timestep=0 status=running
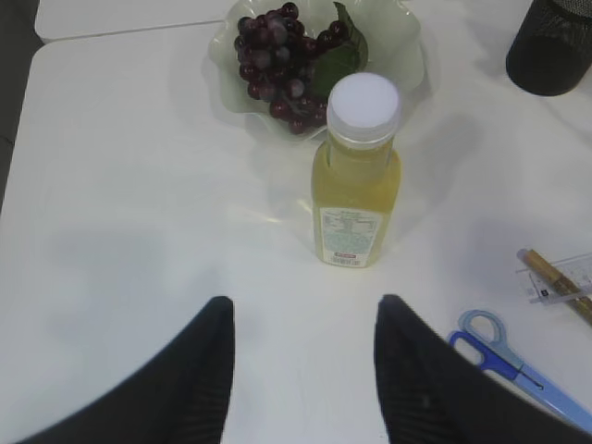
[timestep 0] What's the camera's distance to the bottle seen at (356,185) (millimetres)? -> 295
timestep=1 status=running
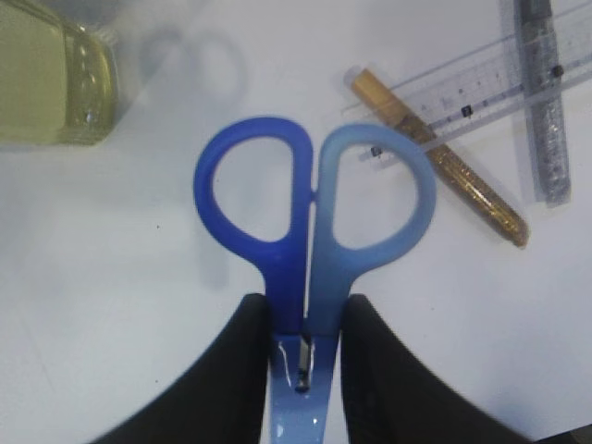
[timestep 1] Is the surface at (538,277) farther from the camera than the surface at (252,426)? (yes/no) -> Yes.
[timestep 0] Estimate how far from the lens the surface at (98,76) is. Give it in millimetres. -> 536
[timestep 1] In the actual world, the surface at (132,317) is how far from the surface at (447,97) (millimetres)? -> 213
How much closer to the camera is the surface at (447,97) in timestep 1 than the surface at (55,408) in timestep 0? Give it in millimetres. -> 136
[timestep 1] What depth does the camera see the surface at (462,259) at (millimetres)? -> 261
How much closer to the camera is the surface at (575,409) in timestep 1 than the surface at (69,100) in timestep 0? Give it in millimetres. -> 246
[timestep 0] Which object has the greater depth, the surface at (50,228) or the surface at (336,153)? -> surface at (50,228)
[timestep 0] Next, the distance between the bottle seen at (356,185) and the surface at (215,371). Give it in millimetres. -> 212
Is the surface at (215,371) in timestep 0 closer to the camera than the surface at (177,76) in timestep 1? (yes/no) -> Yes.
